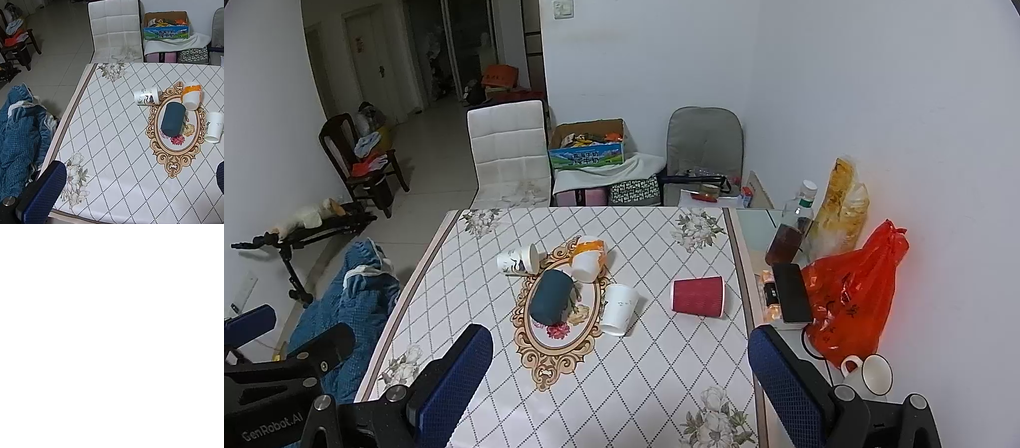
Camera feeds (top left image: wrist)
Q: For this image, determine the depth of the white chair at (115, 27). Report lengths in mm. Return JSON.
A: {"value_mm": 1351}
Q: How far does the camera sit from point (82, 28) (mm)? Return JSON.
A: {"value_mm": 2804}
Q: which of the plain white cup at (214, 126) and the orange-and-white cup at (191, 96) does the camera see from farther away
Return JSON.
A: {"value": "orange-and-white cup"}
